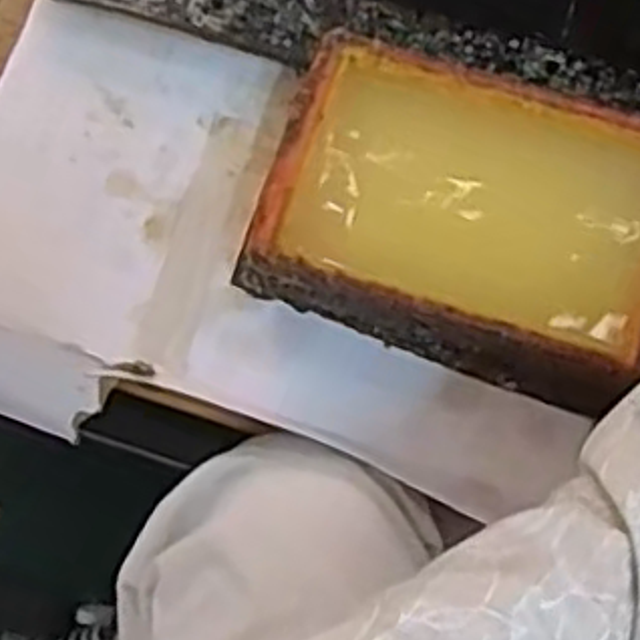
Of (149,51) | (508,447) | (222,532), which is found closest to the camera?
(222,532)

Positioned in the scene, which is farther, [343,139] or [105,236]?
[105,236]

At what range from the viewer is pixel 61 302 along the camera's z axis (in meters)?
0.601

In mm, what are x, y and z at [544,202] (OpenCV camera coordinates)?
(108, -57, 541)

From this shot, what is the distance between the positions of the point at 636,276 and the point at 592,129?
80 mm

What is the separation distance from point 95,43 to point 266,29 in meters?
0.096

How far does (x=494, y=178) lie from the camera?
544 mm

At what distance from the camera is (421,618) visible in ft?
1.119

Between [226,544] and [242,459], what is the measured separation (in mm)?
45

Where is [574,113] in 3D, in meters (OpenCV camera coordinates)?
(0.126, -0.102, 0.554)

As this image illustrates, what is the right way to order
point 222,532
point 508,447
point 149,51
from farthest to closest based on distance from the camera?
point 149,51
point 508,447
point 222,532

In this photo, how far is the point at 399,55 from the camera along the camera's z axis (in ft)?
1.852

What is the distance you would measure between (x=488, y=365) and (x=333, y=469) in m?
0.100

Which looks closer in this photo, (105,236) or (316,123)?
(316,123)

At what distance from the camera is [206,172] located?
0.619m

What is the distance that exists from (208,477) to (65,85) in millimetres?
242

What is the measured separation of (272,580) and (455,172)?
0.687ft

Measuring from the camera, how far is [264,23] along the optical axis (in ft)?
2.095

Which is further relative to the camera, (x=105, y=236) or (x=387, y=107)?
(x=105, y=236)

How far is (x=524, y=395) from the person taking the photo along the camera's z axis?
0.586 m

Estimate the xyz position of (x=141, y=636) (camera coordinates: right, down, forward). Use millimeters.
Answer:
(-84, 149, 541)

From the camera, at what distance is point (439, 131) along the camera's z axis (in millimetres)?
551

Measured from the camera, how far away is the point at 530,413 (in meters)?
0.585
